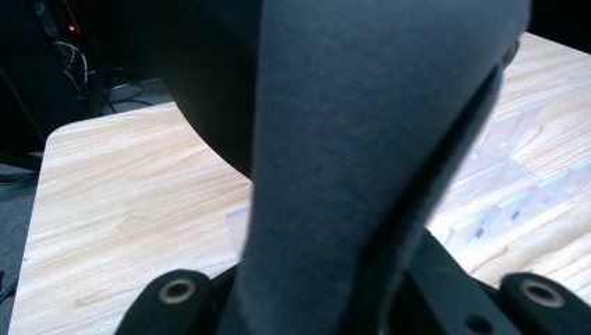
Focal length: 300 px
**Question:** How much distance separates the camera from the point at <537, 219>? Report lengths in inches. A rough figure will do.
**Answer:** 12

